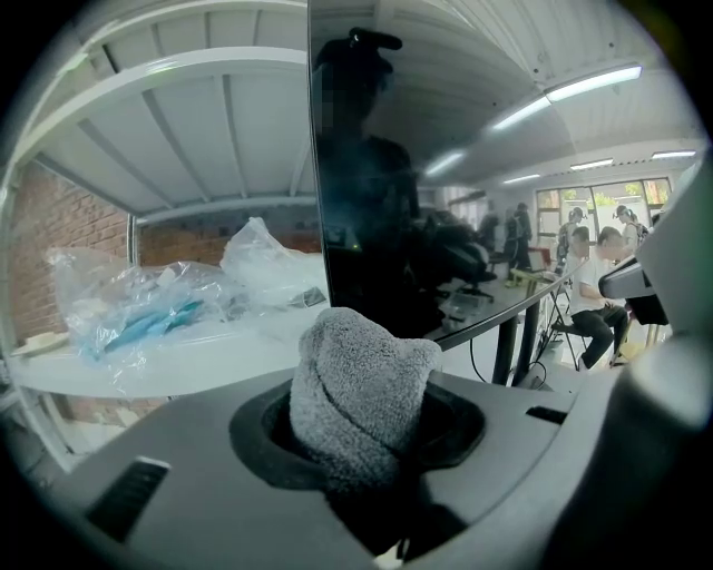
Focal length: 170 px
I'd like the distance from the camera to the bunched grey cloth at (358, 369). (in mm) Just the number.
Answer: 73
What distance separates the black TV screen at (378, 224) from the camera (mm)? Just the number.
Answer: 114
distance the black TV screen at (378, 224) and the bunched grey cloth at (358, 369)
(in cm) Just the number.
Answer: 9.2
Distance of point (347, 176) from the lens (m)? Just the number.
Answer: 0.099
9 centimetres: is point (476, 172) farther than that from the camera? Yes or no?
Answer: yes
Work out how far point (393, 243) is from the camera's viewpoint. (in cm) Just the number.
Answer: 12.0
